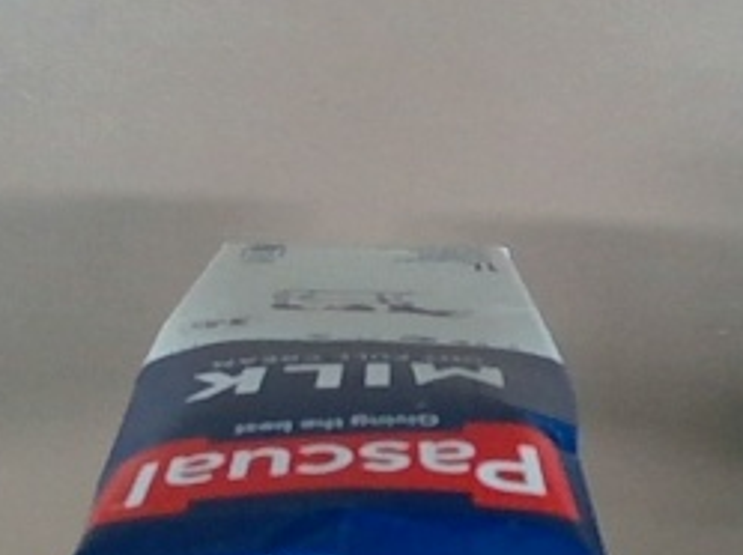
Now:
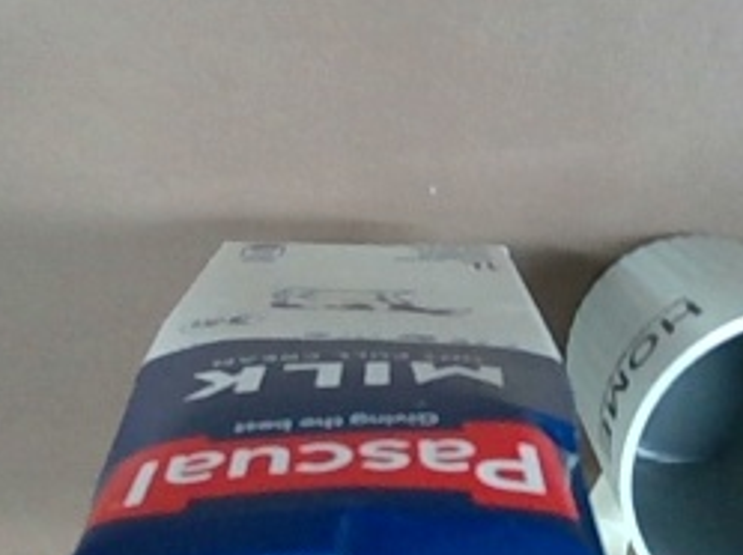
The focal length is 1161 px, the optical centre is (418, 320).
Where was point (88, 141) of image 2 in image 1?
[595, 252]
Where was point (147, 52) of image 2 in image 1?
[639, 183]
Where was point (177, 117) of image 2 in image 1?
[661, 228]
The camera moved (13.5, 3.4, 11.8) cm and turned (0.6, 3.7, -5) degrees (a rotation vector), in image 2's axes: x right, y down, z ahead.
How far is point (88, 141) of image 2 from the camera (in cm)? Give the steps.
Match in image 1: (595, 252)
Lens distortion: small
Corrected for the turn = (595, 252) rotated by (-0.6, -3.7, 5) degrees = (524, 277)
Parallax in x = 524 - 88 = 436 px
Pixels from centre = 524 - 418 = 106 px
Depth = (focal length * move right - pixels from centre * move ahead) / parallax = (1161 * 13.5 - 106 * 11.8) / 436 = (15673.5 - 1250.8) / 436 = 14422.7 / 436 = 33.1 cm
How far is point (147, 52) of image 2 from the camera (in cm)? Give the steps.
Match in image 1: (639, 183)
Lens distortion: small
Corrected for the turn = (639, 183) rotated by (-0.6, -3.7, 5) degrees = (572, 213)
Parallax in x = 572 - 147 = 425 px
Pixels from centre = 572 - 418 = 154 px
Depth = (focal length * move right - pixels from centre * move ahead) / parallax = (1161 * 13.5 - 154 * 11.8) / 425 = (15673.5 - 1817.2) / 425 = 13856.3 / 425 = 32.6 cm
